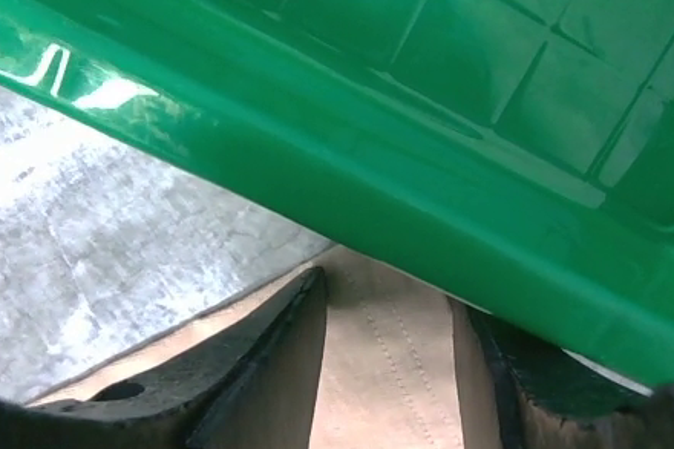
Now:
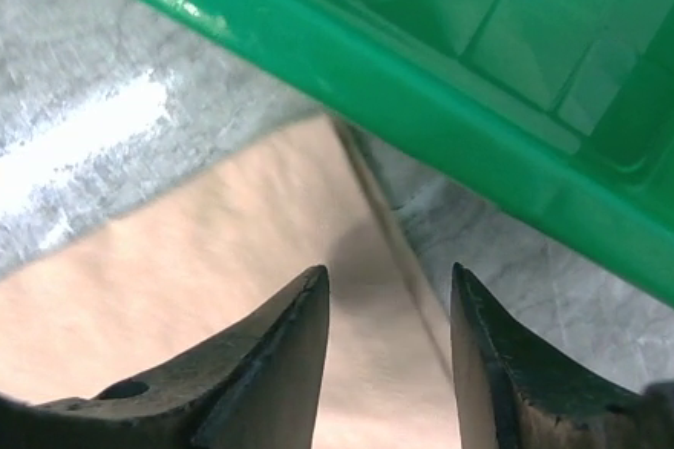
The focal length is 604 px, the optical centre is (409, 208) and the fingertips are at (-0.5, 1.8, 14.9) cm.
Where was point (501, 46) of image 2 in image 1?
[538, 112]
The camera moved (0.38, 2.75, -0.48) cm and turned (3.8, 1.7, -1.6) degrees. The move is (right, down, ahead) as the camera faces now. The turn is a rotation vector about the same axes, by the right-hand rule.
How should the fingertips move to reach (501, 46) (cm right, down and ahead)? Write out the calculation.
In image 1: (538, 112)
Lens distortion: small
With the camera's turn undone = (538, 112) rotated by (-3.8, -1.7, 1.6) degrees = (520, 156)
Disparity in y = 156 - 46 = 110 px
Pixels from centre = 156 - 208 = -52 px
Depth = (focal length · move down - pixels from centre · move ahead) / disparity = (604 · 2.75 - (-52) · (-0.48)) / 110 = (1661 - 24.96) / 110 = 1636.04 / 110 = 14.9 cm
Right of the camera = (x - centre x) · depth / focal length = (501 - 409) · 14.9 / 604 = 2.3 cm
Down from the camera = (y - centre y) · depth / focal length = (46 - 208) · 14.9 / 604 = -4.0 cm
From the fingertips = (right, down, depth) - fingertips = (2.3, -4.0, 14.9) - (-0.5, 1.8, 14.9) = (2.8, -5.8, 0.0) cm
Is that point where the fingertips would close? no
